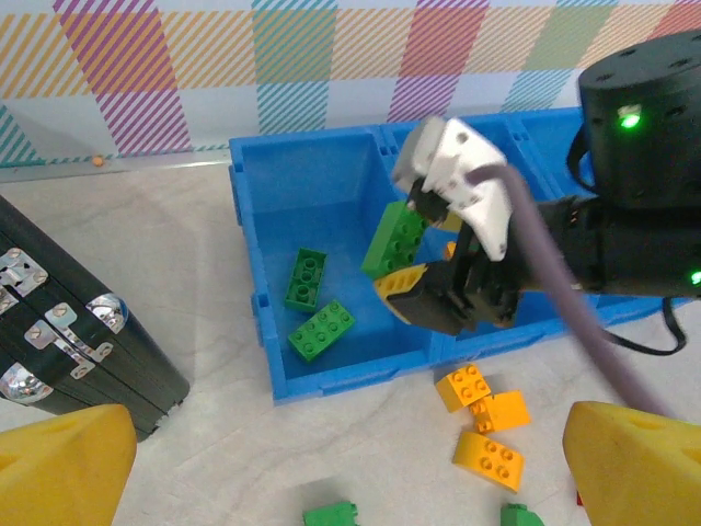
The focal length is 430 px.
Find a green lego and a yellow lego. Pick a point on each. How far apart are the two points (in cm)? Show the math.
Green lego: pixel (398, 236), depth ~ 32.6 cm
Yellow lego: pixel (480, 455), depth ~ 39.1 cm
Difference across the image ~ 21.3 cm
Depth difference = 39.1 - 32.6 = 6.5 cm
Straight-line distance = sqrt(difference across the image**2 + depth difference**2) = sqrt(21.3**2 + 6.5**2) = 22.3 cm
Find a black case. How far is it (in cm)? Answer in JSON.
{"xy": [81, 351], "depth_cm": 20.8}
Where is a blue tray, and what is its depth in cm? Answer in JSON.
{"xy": [314, 191], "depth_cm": 48.9}
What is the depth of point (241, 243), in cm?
48.5
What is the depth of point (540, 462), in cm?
41.2
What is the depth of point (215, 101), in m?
0.504
